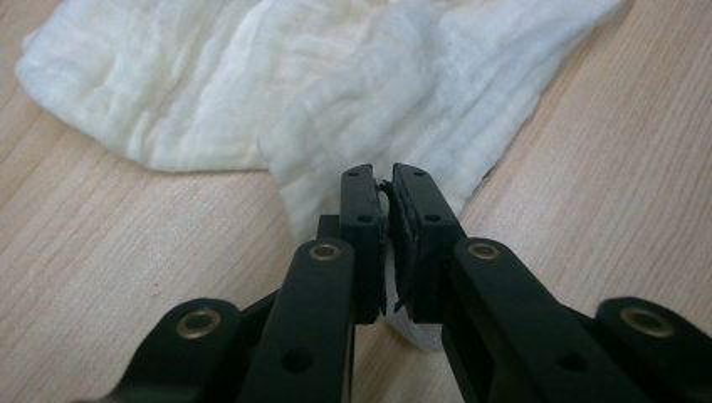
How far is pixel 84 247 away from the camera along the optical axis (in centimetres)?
10.8

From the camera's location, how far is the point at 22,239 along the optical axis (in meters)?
0.108

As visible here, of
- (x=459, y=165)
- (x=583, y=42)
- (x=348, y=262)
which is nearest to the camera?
(x=348, y=262)

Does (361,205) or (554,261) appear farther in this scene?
(554,261)

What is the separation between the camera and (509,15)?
127 mm

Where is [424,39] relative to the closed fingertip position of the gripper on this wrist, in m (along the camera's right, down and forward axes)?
(0.012, -0.055, 0.007)

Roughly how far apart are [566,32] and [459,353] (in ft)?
0.371

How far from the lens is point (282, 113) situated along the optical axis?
11.8 cm

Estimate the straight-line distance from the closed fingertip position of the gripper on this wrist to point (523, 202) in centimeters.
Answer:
4.2

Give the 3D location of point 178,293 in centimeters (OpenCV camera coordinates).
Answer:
(-5.2, 2.7, 10.6)

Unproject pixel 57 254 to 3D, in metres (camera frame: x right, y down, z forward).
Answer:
(-0.089, 0.016, 0.108)

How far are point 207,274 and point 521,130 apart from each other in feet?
0.356

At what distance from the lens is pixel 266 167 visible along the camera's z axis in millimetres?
113

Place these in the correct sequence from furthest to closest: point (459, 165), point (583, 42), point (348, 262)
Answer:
point (583, 42) → point (459, 165) → point (348, 262)

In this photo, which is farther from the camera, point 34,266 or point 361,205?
point 34,266

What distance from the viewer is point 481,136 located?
107 mm

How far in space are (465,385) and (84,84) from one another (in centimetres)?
13.4

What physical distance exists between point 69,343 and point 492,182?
133mm

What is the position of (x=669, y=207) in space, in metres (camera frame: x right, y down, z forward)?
(0.099, 0.002, 0.114)

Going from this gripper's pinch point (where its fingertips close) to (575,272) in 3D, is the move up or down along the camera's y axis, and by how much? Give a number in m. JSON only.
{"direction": "down", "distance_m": 0.019}

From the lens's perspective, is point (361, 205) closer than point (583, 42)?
Yes

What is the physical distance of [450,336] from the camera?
7.6 centimetres

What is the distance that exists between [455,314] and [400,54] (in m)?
0.081

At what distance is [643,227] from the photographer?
4.44 inches

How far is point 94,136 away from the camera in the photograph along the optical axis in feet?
0.367

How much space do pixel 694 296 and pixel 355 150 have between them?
4.34 inches

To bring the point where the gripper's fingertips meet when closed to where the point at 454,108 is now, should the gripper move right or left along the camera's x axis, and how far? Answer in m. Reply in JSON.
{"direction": "right", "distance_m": 0.019}
